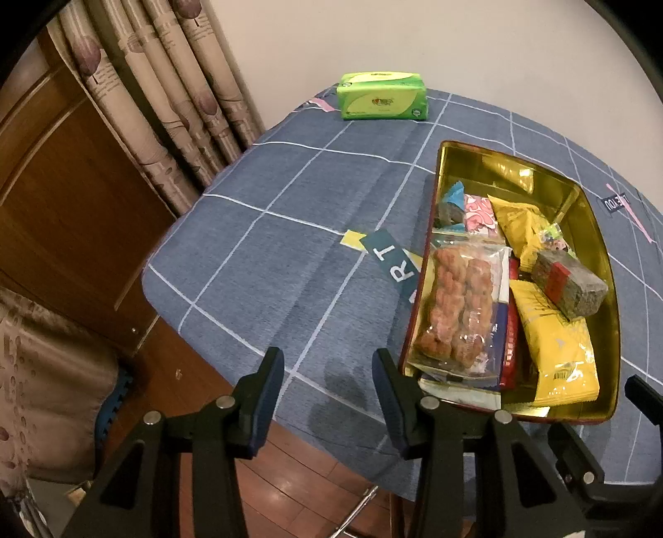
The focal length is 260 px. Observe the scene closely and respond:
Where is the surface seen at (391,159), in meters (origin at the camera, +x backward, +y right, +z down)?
(-0.276, 0.078, -0.154)

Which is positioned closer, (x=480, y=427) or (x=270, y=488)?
(x=480, y=427)

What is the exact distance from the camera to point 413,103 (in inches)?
11.45

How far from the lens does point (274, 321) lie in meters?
0.205

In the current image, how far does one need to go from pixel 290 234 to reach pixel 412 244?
0.117 m

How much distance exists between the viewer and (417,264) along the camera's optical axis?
20.5cm

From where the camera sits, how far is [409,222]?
22.6 cm

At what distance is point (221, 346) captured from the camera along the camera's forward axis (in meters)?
0.203

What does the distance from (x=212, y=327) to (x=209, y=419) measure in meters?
0.165

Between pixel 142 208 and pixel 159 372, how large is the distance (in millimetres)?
593

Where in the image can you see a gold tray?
[597,232]

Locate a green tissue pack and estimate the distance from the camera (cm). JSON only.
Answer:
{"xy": [381, 96], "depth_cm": 29.3}

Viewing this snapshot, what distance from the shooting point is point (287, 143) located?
0.337 m

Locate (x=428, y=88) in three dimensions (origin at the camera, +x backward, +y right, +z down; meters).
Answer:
(-0.381, 0.211, -0.410)

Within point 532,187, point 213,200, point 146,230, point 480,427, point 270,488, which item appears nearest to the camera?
point 480,427

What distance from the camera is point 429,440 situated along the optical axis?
0.061 m

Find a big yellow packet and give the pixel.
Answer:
(555, 344)

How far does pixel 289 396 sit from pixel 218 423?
117mm

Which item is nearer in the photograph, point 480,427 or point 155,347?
point 480,427

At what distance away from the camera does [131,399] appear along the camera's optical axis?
73.5cm

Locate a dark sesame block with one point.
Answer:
(570, 286)
